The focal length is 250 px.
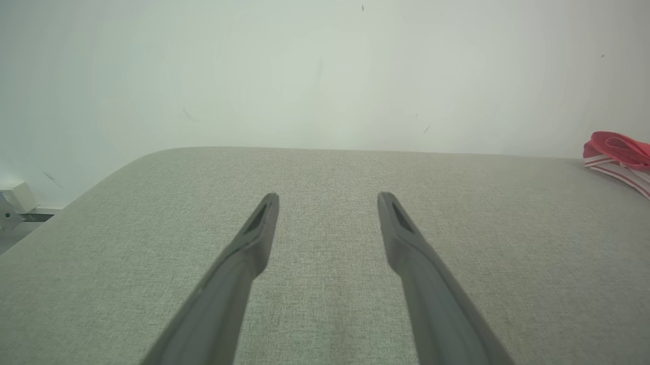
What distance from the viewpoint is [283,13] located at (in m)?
0.492

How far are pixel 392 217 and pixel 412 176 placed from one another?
11.52 inches

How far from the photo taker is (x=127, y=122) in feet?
1.957

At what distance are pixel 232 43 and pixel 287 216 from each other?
45.2cm

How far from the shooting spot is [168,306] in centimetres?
19.2

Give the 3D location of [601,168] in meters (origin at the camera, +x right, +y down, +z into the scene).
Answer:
(0.503, -0.047, 0.422)

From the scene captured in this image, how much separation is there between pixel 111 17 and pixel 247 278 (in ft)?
2.328

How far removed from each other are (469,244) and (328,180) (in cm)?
18.7

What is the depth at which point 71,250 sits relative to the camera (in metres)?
0.239

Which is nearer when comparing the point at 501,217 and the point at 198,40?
the point at 501,217

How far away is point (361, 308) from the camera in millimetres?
193

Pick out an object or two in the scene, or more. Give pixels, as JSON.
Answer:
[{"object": "small white box", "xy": [18, 196]}]

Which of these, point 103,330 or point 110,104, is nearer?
point 103,330

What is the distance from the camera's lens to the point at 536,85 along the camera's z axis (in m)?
0.562

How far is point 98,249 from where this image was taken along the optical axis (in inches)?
9.45

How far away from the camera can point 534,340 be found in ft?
0.577

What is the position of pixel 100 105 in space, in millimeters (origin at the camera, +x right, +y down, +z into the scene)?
(-549, -216, 573)
